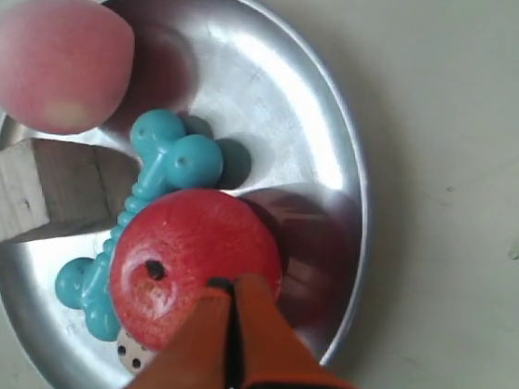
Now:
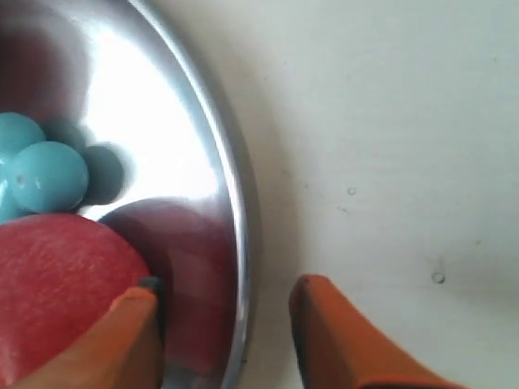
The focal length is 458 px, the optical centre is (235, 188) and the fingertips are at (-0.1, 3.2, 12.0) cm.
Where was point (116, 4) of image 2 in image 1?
[253, 22]
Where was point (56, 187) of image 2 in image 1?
[203, 170]
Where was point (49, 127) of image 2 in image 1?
[185, 122]
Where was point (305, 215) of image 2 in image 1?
[411, 208]
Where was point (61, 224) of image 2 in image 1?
[224, 196]
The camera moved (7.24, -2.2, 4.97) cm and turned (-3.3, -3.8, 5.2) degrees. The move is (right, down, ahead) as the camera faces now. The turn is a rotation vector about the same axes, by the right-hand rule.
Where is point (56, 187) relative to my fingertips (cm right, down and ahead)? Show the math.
In image 1: (203, 170)
Lens distortion: small
Corrected for the turn = (203, 170) rotated by (3.3, 3.8, -5.2) degrees = (231, 145)
Disparity in x = 231 - 56 = 175 px
Pixels from centre = 231 - 235 = -4 px
Depth = (focal length * move right - pixels from centre * move ahead) / disparity = (458 * 7.24 - (-4) * 4.97) / 175 = (3315.92 - (-19.88)) / 175 = 3335.8 / 175 = 19.1 cm
Right of the camera = (x - centre x) * depth / focal length = (56 - 235) * 19.1 / 458 = -7.5 cm
Down from the camera = (y - centre y) * depth / focal length = (187 - 188) * 19.1 / 458 = 0.0 cm
From the fingertips = (right, down, depth) - fingertips = (-7.5, 0.0, 19.1) - (-0.1, 3.2, 12.0) = (-7.4, -3.2, 7.1) cm
Between the fingers? no
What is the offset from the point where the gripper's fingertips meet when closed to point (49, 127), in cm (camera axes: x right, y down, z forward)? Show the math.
In image 1: (185, 122)
Lens distortion: small
Corrected for the turn = (185, 122) rotated by (3.3, 3.8, -5.2) degrees = (208, 99)
Disparity in x = 208 - 49 = 159 px
Pixels from centre = 208 - 235 = -27 px
Depth = (focal length * move right - pixels from centre * move ahead) / disparity = (458 * 7.24 - (-27) * 4.97) / 159 = (3315.92 - (-134.19)) / 159 = 3450.11 / 159 = 21.7 cm
Right of the camera = (x - centre x) * depth / focal length = (49 - 235) * 21.7 / 458 = -8.8 cm
Down from the camera = (y - centre y) * depth / focal length = (127 - 188) * 21.7 / 458 = -2.9 cm
From the fingertips = (right, down, depth) - fingertips = (-8.8, -2.9, 21.7) - (-0.1, 3.2, 12.0) = (-8.7, -6.1, 9.7) cm
Between the fingers? no
